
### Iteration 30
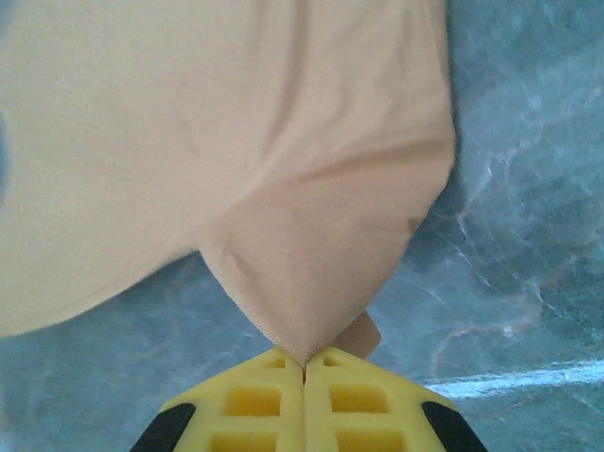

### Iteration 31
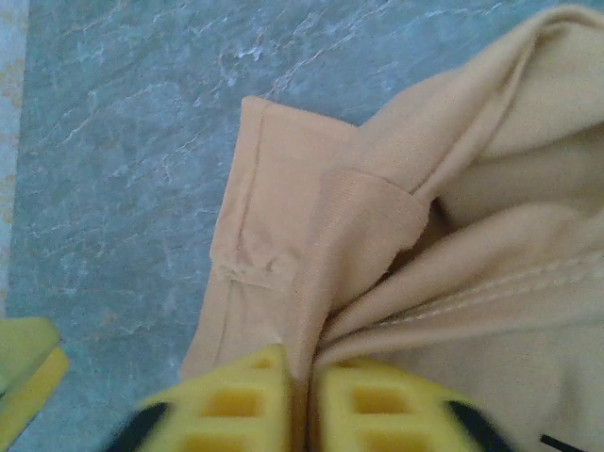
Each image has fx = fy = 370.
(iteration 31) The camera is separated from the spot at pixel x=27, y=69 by 38cm.
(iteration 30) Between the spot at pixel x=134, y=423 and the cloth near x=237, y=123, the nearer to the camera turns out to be the cloth near x=237, y=123.
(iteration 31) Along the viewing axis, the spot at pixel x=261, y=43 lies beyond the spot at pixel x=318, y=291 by 17cm.
